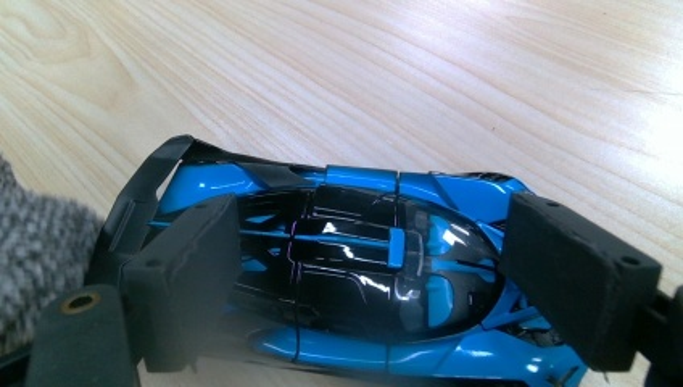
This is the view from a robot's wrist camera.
Query: How far is pixel x=556, y=94 from me, looking through this camera (inches)? Roughly is fine. Digits only.
Result: 6
Query: Now determine: pixel x=53, y=270 or pixel x=70, y=142, which is farther from the camera?
Result: pixel x=70, y=142
Query: Is pixel x=197, y=21 nearer than 14 inches to the camera or not? (Y/N)
Result: Y.
Query: What distance is pixel x=63, y=52 from the camera at (inches)? Roughly is fine. Digits only.
Result: 8
